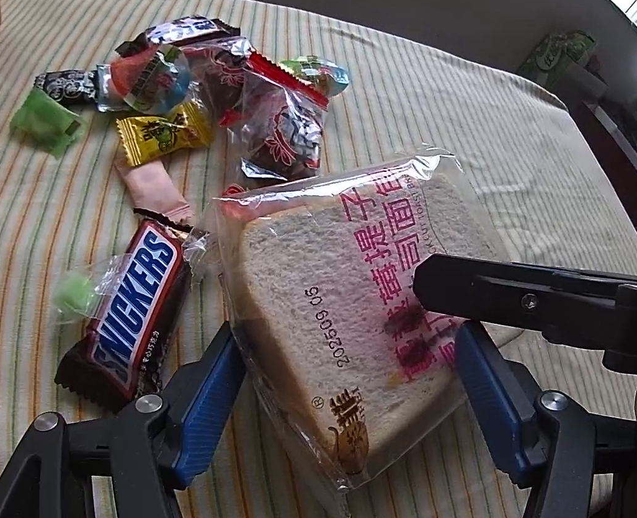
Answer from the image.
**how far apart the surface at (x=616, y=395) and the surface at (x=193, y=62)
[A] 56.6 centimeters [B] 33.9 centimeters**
[B] 33.9 centimeters

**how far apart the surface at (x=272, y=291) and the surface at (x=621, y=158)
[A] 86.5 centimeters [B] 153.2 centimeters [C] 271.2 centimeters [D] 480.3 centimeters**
[A] 86.5 centimeters

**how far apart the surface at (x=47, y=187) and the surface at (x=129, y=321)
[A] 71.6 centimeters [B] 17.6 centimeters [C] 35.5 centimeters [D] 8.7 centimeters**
[D] 8.7 centimeters

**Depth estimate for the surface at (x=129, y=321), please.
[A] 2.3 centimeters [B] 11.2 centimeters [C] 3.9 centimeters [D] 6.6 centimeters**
[B] 11.2 centimeters

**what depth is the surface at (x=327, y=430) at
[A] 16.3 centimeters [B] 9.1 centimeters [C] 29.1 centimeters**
[B] 9.1 centimeters

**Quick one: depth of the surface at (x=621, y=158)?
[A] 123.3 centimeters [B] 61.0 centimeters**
[B] 61.0 centimeters

